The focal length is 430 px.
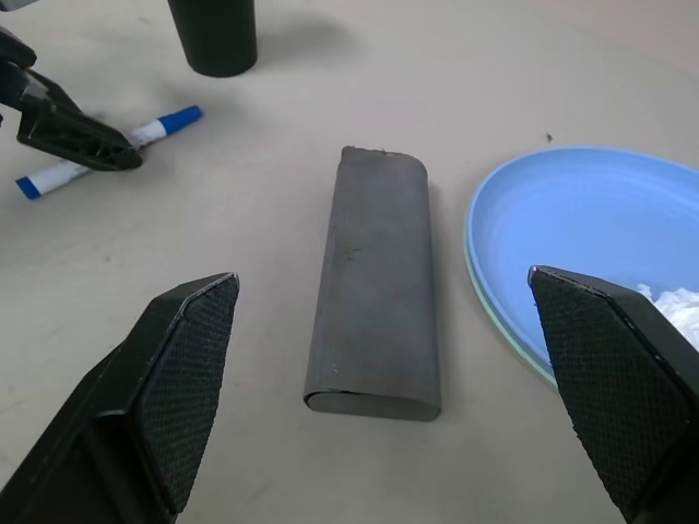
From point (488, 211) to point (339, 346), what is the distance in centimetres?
12.6

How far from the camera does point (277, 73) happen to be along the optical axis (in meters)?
0.38

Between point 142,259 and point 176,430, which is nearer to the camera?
point 176,430

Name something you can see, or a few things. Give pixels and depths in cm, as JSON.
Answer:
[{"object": "light blue plate", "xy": [568, 229], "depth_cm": 26.1}, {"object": "crumpled white paper wad", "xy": [673, 308], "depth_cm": 21.2}, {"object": "grey case", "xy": [376, 295], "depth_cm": 21.9}]

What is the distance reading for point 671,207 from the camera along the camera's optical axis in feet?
0.91

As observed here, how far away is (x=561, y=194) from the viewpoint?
0.913 feet

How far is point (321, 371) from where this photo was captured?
0.19 meters

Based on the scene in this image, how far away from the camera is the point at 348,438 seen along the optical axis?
0.20 meters

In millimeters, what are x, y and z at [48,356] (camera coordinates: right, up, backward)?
(-152, -48, -216)

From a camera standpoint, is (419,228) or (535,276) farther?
(419,228)

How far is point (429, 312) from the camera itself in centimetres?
21.4

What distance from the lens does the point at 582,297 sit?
0.265 ft

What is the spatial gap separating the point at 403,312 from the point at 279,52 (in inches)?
11.98

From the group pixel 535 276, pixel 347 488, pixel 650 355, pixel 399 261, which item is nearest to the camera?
pixel 650 355

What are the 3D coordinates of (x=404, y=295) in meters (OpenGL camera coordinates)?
(0.029, -0.017, -0.219)

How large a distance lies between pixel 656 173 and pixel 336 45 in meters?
0.29

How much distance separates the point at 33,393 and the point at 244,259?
0.400 ft

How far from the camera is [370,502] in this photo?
0.586 feet
